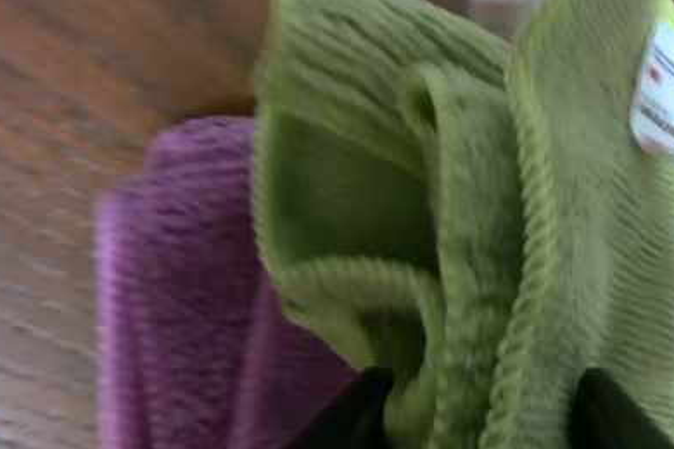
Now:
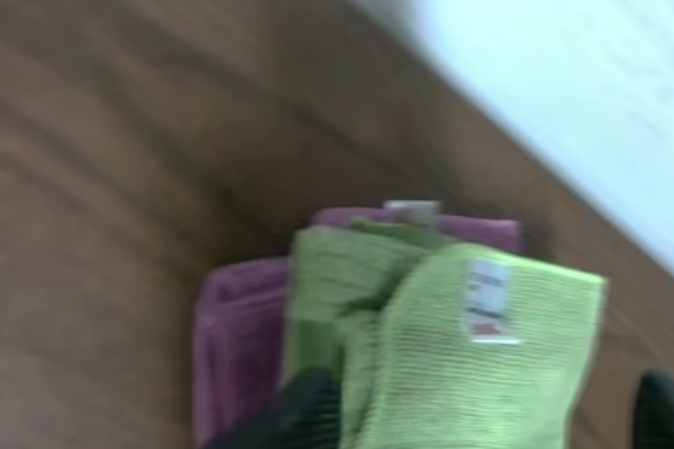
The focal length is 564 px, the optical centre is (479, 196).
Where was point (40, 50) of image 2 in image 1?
out of view
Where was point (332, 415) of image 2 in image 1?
on the gripper
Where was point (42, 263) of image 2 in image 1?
out of view
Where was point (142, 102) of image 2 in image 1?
out of view
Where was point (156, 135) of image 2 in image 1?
out of view
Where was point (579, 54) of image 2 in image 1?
out of view
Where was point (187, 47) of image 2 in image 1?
out of view
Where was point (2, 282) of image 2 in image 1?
out of view
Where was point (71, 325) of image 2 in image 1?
out of view
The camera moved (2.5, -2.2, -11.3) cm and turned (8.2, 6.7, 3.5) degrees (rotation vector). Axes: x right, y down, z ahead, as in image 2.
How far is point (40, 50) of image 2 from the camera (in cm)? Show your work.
In image 1: out of view, so can't triangulate
Depth ≈ 20.6 cm
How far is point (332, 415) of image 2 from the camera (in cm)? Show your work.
In image 1: it moves with the camera, so can't triangulate
Depth ≈ 9.3 cm
